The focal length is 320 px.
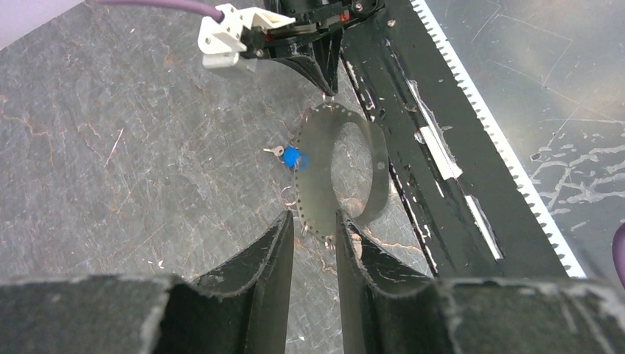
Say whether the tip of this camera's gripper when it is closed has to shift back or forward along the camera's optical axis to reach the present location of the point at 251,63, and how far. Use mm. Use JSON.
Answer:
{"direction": "forward", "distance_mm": 108}

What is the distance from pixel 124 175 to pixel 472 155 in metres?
0.493

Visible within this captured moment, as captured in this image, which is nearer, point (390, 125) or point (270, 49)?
point (270, 49)

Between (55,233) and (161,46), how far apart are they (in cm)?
35.1

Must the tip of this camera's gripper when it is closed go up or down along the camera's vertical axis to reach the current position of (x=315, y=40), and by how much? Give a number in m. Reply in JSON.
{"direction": "up", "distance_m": 0.158}

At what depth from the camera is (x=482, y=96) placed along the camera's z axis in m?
0.372

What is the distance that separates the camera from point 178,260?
1.398 feet

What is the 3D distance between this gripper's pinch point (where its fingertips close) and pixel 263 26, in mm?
181

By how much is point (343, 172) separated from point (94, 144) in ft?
1.409

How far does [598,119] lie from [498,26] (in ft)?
0.514

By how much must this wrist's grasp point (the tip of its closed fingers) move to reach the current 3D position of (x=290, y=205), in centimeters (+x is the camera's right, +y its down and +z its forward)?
(-3.3, 1.6, 25.4)

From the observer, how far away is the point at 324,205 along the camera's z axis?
38.4 cm

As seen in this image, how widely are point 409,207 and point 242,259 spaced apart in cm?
30.0

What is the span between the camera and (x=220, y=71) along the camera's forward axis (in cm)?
26.3

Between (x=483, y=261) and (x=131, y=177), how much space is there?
492 millimetres

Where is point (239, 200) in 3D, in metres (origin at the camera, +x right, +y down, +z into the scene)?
(-0.104, 0.030, 0.425)

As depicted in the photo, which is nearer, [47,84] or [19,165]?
[19,165]

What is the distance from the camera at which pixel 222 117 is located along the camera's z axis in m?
0.469

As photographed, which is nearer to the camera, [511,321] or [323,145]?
[511,321]

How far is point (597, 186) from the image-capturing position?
0.316 metres

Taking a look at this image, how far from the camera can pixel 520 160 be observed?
0.342m

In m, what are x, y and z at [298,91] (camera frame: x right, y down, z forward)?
(-0.027, -0.121, 0.446)

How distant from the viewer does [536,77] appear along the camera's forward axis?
0.360 metres

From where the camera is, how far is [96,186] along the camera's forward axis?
502 mm

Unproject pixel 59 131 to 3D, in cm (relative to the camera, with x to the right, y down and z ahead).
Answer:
(-46.1, -8.3, 56.2)

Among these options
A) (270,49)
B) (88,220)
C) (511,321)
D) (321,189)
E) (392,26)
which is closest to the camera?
(511,321)

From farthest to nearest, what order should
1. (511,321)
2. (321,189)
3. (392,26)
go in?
(392,26)
(321,189)
(511,321)
